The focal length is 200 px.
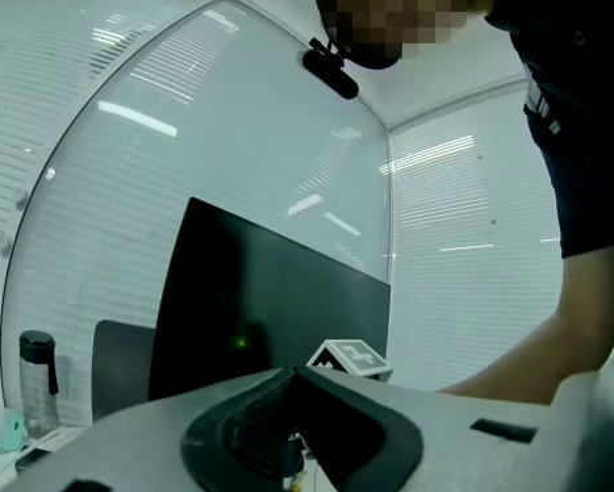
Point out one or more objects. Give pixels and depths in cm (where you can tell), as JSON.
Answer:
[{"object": "bottle", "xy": [37, 376]}, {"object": "monitor", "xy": [260, 317], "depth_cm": 29.8}]

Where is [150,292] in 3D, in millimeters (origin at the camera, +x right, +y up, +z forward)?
(-333, -93, 341)

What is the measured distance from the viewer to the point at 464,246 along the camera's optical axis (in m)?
0.784

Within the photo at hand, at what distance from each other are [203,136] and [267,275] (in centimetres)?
42.4

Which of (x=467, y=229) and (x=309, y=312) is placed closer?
(x=309, y=312)

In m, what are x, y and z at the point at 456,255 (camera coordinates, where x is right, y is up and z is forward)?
(0.681, -0.029, 0.798)

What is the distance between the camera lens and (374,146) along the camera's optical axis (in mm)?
1093

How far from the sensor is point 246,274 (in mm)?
293

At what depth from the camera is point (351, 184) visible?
87.0 cm

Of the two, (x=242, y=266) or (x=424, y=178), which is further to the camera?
(x=424, y=178)

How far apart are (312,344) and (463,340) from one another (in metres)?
0.732

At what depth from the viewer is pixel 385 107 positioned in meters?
1.318

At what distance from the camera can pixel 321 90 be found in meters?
0.843

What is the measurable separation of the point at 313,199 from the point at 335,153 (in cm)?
28.9

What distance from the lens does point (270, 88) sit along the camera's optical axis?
2.074 ft

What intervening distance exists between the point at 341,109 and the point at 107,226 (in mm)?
1072

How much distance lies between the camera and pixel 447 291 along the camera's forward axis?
78.0 centimetres

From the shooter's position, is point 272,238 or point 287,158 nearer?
point 272,238
